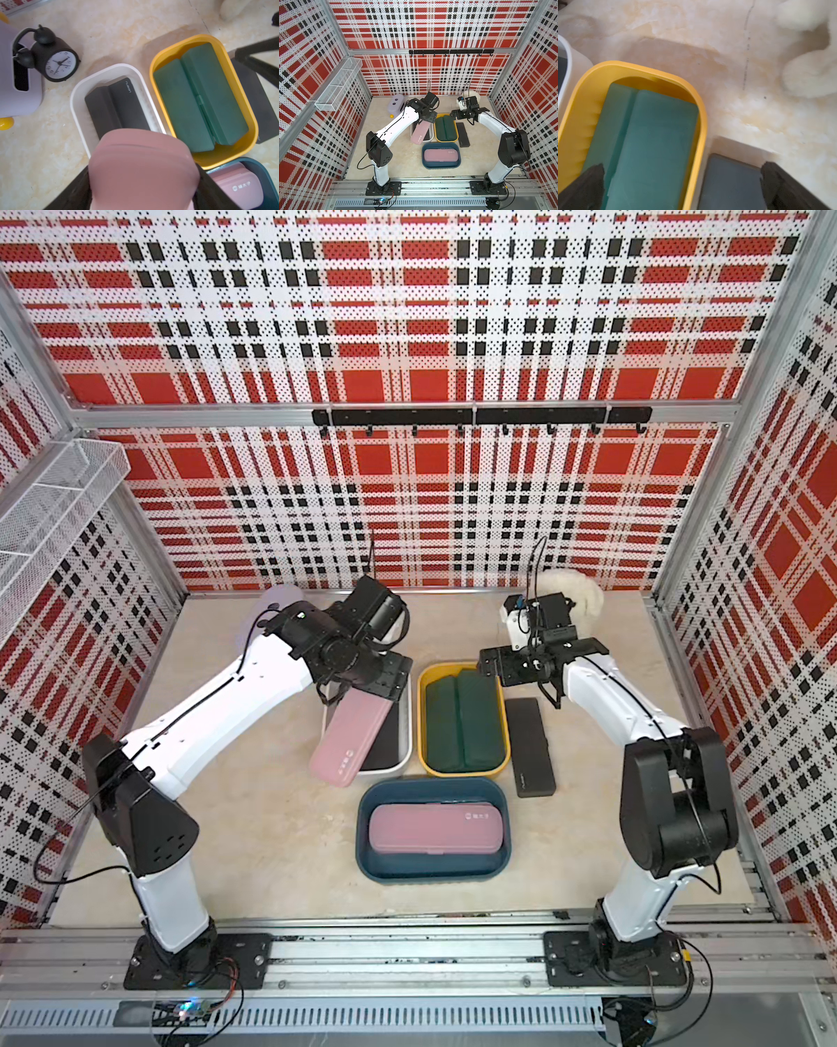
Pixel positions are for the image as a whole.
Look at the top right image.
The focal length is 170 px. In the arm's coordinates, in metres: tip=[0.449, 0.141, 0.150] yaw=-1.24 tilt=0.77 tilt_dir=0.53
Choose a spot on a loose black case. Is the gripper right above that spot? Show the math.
Loose black case: at (730, 194)
Where the gripper would land: (695, 160)
Error right in the picture ≈ 0.033 m
Error up in the picture ≈ -0.036 m
Picture right, in the arm's axes = (cos(yaw), sin(yaw)) = (cos(-1.24), sin(-1.24)) = (0.325, -0.946)
Picture up, in the arm's axes = (-sin(yaw), cos(yaw)) = (0.946, 0.325)
Move = error right × picture right + error up × picture up = 0.033 × (0.325, -0.946) + (-0.036) × (0.946, 0.325) = (-0.023, -0.043) m
Goal = tip + move = (0.449, 0.141) + (-0.023, -0.043) = (0.426, 0.098) m
Length of the move = √((-0.023)² + (-0.043)²) = 0.049 m
Lined up (within 0.02 m)? 0.049 ≥ 0.02, so no
